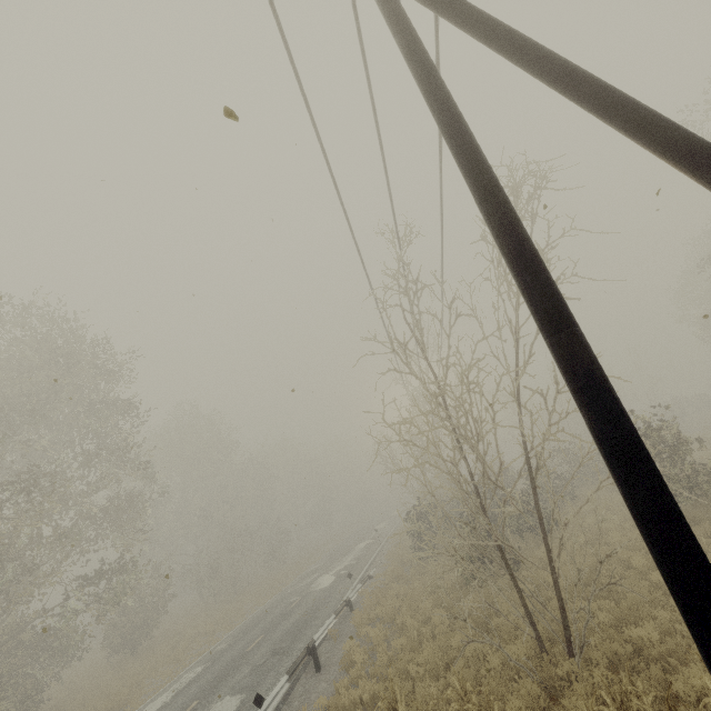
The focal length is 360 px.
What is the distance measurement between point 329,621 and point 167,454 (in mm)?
28262

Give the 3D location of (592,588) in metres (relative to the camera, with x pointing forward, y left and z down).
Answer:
(6.88, -4.59, 4.50)

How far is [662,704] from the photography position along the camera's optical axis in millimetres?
6180

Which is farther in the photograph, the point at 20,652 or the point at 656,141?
the point at 20,652

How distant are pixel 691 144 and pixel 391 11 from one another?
3.34m

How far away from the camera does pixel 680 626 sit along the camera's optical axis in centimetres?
764

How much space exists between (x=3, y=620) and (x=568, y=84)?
29.1 meters

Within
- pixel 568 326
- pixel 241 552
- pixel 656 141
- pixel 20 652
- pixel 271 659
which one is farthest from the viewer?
pixel 241 552

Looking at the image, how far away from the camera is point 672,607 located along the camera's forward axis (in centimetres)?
851

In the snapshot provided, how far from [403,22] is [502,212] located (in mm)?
2667

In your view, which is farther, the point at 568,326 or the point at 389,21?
the point at 389,21

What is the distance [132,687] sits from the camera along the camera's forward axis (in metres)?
16.6

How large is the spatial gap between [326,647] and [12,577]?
12.2 m

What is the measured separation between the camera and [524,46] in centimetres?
342

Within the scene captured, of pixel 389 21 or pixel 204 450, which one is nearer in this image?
pixel 389 21

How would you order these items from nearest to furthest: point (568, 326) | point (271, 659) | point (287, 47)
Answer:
point (568, 326) < point (287, 47) < point (271, 659)

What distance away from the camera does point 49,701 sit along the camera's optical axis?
1769 cm

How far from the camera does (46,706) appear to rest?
1898 centimetres

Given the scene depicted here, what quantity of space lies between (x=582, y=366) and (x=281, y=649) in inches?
680

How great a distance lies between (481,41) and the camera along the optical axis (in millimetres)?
3732
